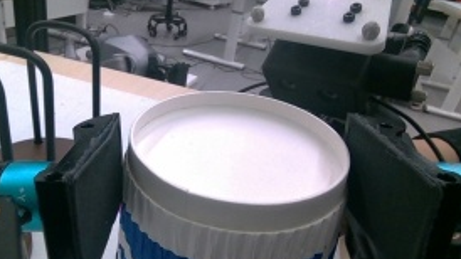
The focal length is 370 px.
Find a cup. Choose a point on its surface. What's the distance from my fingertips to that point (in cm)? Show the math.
Where the fingertips would meet: pixel (231, 160), depth ≈ 11.4 cm
Cup: pixel (234, 212), depth ≈ 7.7 cm
Forward = object depth - fingertip depth = 7.7 - 11.4 = -3.7 cm
Right of the fingertips ≈ -0.2 cm
Down from the fingertips ≈ 0.9 cm
Total distance = sqrt(forward^2 + right^2 + down^2) = sqrt((-3.7)^2 + (-0.2)^2 + 0.9^2) = 3.8 cm
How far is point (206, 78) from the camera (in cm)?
248.1
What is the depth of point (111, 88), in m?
0.54
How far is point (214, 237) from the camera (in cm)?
7.8
